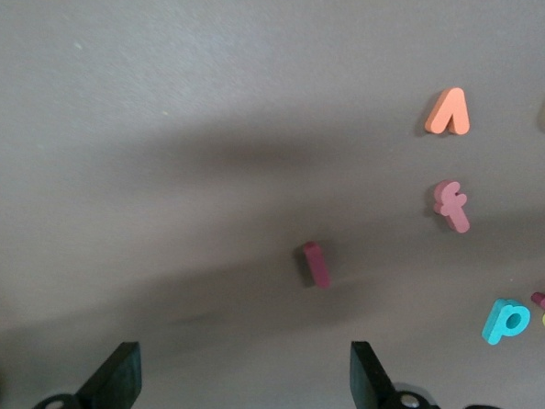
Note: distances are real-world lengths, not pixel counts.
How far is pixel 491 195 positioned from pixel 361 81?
10.8 centimetres

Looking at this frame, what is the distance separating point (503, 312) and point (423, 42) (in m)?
0.177

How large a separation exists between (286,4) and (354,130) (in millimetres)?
71

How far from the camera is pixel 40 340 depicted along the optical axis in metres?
0.202

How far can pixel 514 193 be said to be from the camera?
8.54 inches

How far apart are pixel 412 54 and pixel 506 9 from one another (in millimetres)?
54

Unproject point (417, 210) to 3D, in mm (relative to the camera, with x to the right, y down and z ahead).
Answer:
(86, 4, 212)

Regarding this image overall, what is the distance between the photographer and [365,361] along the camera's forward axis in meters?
0.128

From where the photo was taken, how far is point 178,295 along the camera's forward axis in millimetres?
206

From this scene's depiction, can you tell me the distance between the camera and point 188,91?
0.178 meters

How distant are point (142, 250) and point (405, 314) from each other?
16.9cm

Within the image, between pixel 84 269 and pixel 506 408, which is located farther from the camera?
pixel 506 408

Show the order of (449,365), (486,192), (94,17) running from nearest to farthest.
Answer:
1. (94,17)
2. (486,192)
3. (449,365)

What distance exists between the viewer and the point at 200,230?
7.76 inches

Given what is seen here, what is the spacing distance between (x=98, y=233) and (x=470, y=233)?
0.219 m

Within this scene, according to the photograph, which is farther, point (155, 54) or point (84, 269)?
point (84, 269)

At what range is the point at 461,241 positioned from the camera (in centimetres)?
22.1

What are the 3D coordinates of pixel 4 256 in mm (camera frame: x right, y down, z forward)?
(-144, 28, 187)

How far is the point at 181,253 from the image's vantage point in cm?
19.9

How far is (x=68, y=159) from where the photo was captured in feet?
0.586

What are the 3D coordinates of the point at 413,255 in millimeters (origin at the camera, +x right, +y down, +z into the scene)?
(87, 31, 219)

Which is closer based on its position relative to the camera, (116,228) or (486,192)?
(116,228)

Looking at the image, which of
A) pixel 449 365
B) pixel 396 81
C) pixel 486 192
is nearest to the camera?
pixel 396 81
